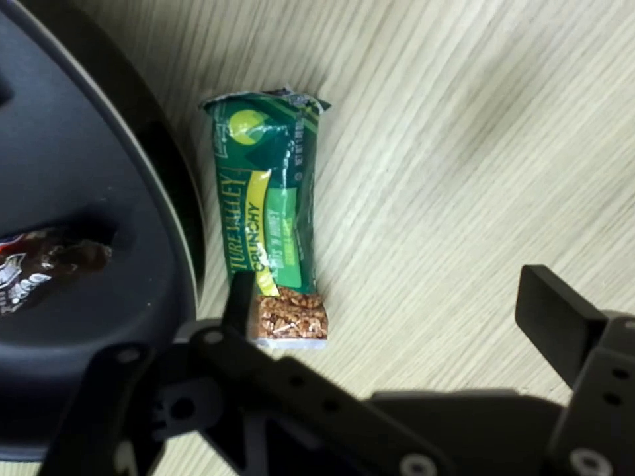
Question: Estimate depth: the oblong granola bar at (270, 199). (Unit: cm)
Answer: 19.9

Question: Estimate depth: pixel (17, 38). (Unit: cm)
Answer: 20.0

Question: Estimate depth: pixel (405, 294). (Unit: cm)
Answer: 25.4

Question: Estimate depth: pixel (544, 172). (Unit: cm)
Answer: 21.2

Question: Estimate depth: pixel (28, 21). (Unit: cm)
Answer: 12.7

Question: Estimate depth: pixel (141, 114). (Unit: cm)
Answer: 16.3

